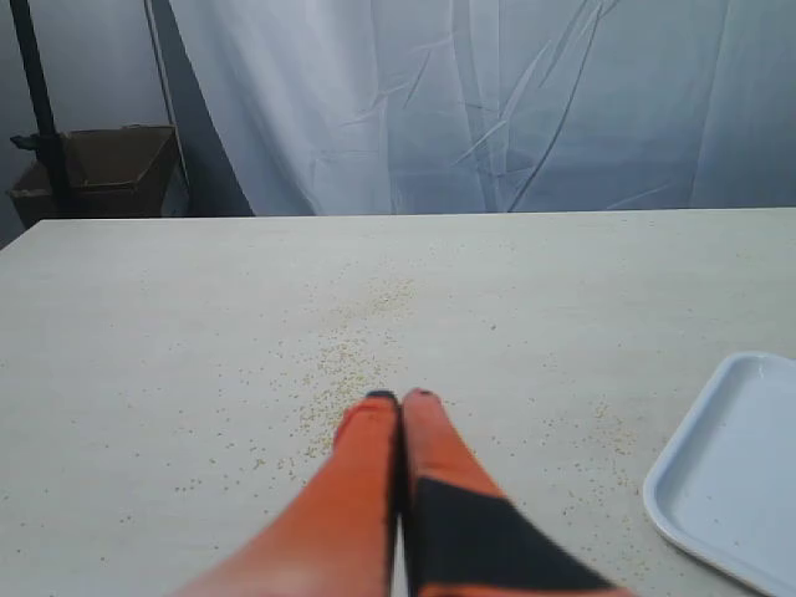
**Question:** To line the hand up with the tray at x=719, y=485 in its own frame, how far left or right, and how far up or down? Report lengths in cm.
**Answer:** 18 centimeters right, then 17 centimeters down

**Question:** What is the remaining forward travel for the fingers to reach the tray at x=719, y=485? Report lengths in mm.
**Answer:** 190 millimeters

